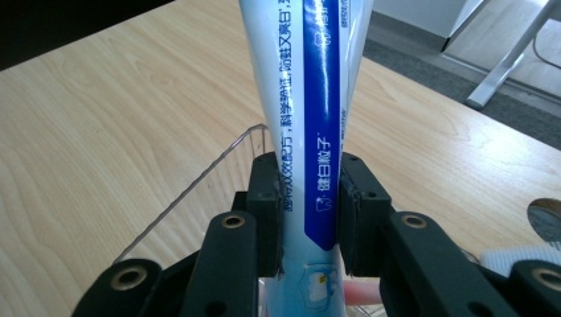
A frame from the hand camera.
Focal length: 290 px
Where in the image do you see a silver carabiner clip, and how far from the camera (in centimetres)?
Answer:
I don't see the silver carabiner clip anywhere in the frame.
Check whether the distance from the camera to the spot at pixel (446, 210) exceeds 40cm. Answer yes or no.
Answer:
no
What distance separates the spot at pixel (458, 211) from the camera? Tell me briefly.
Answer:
About 24cm.
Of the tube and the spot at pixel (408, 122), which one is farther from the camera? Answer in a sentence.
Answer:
The spot at pixel (408, 122) is more distant.
